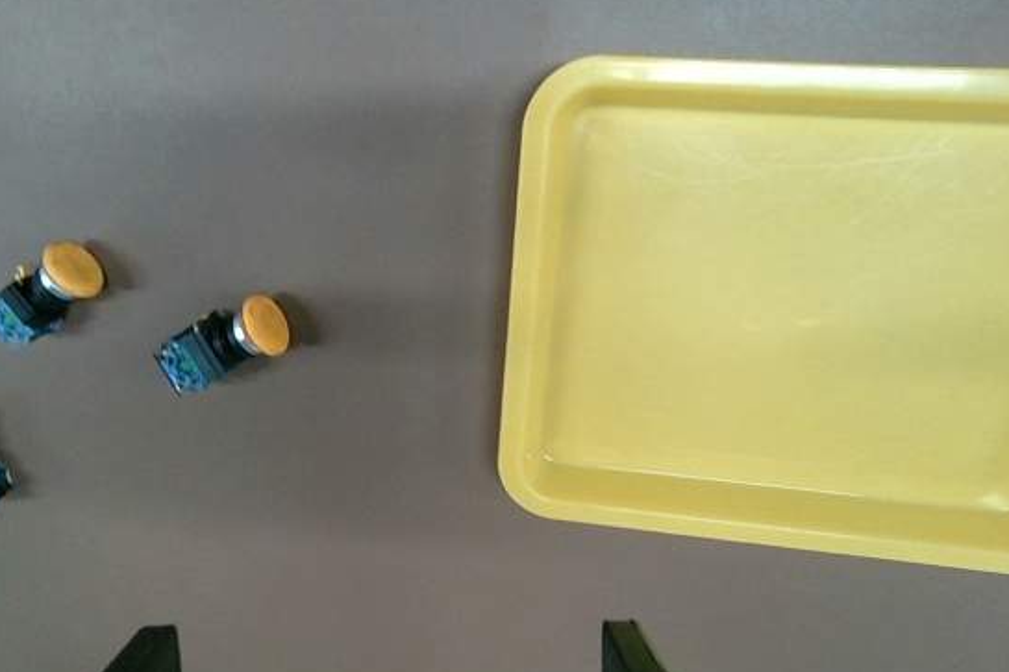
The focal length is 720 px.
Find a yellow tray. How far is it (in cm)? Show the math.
Location: (767, 297)
Edges: (761, 544), (777, 63)
Size in pixels = √((777 − 761)² + (544 − 63)²) = 481 px
Actual size ≈ 26.4 cm
Distance from the camera = focal length × actual size / size in pixels = 720 × 26.4 / 481 = 39.5 cm
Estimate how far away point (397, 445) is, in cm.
47.2
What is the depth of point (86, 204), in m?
0.447
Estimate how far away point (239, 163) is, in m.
0.419
